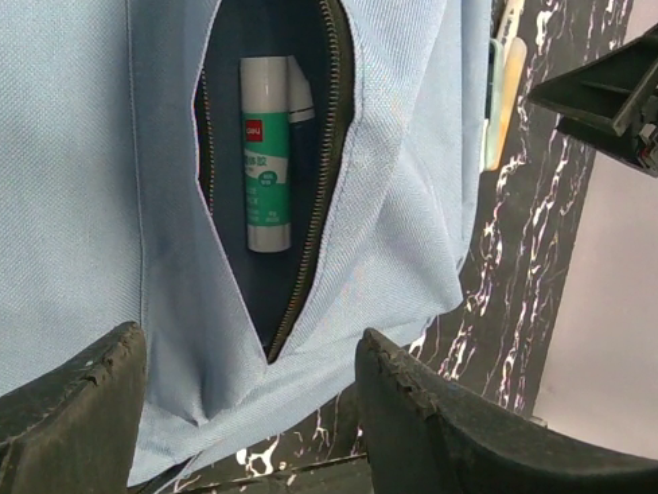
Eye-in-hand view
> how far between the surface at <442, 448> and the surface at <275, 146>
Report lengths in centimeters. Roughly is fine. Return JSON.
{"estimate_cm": 18}
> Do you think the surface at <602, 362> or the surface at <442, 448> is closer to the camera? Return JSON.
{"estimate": "surface at <442, 448>"}
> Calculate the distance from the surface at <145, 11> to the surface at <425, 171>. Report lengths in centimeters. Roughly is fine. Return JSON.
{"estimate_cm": 19}
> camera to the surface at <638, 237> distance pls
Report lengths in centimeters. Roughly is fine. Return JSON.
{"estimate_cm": 76}
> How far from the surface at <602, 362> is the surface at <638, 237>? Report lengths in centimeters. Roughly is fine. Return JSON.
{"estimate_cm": 16}
